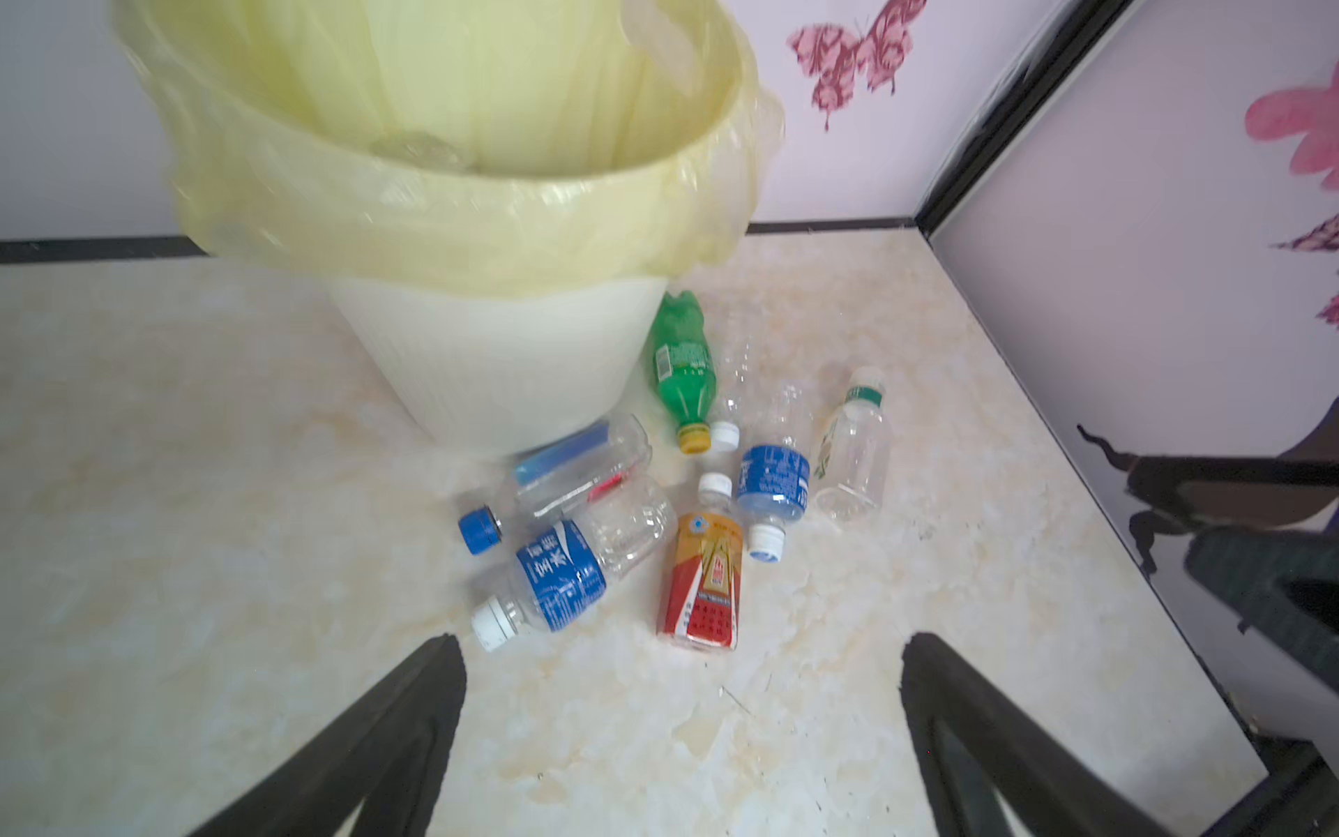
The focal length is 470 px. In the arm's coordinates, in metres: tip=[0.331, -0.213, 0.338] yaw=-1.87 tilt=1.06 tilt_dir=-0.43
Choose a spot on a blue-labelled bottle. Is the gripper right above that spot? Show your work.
Blue-labelled bottle: at (774, 469)
Where the gripper would land: (578, 711)
Error right in the picture ≈ 0.152 m
Error up in the picture ≈ 0.170 m
Picture right, in the arm's axes = (cos(yaw), sin(yaw)) = (cos(-1.87), sin(-1.87)) = (-0.295, -0.956)
Picture up, in the arm's axes = (-sin(yaw), cos(yaw)) = (0.956, -0.295)
Move = error right × picture right + error up × picture up = 0.152 × (-0.295, -0.956) + 0.170 × (0.956, -0.295) = (0.118, -0.195) m
Target = tip + move = (0.331, -0.213) + (0.118, -0.195) = (0.449, -0.408) m
Length of the move = √(0.118² + (-0.195)²) = 0.228 m
Lined up (within 0.02 m)? 0.228 ≥ 0.02, so no
